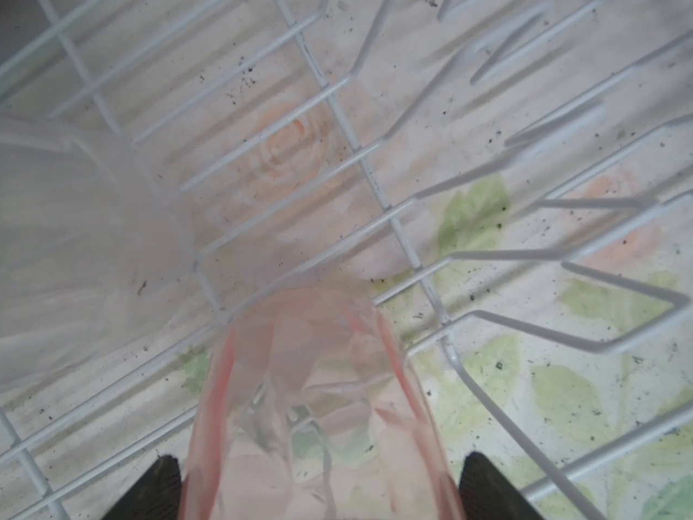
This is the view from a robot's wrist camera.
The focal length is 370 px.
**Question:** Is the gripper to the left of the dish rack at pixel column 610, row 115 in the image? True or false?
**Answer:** True.

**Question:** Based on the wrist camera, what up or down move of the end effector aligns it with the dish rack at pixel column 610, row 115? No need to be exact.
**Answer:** Up: 7 cm.

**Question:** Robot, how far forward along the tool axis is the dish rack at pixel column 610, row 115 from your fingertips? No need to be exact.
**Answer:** 11 cm.

